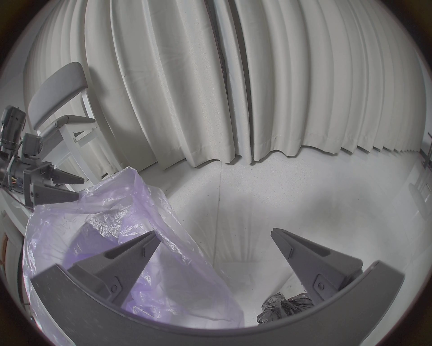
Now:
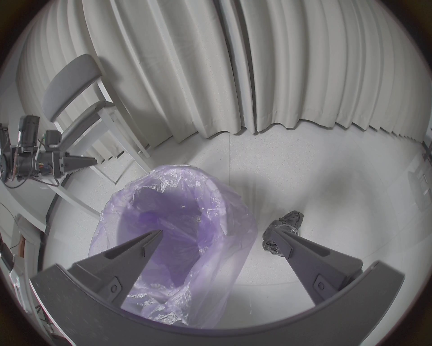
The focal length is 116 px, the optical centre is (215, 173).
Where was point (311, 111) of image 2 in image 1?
[314, 136]
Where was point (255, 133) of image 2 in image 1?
[252, 163]
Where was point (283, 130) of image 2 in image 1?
[283, 158]
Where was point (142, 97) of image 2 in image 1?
[127, 116]
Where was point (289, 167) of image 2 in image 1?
[294, 207]
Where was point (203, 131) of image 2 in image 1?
[190, 159]
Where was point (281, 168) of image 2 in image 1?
[285, 208]
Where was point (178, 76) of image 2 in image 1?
[165, 94]
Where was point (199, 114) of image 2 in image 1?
[185, 139]
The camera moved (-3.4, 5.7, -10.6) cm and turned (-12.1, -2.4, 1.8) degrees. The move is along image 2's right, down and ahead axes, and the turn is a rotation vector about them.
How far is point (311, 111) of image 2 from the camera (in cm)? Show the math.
Same point in image 1: (314, 136)
Lens distortion: too large to triangulate
Estimated depth ~ 51.0 cm
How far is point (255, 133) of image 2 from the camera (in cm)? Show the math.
Same point in image 1: (252, 163)
Lens distortion: small
Corrected for the turn = (252, 163) rotated by (12.1, 2.4, -1.8) degrees = (258, 136)
Parallax in x = 258 - 255 = 3 px, too small to triangulate
Estimated depth ~ 64.2 cm
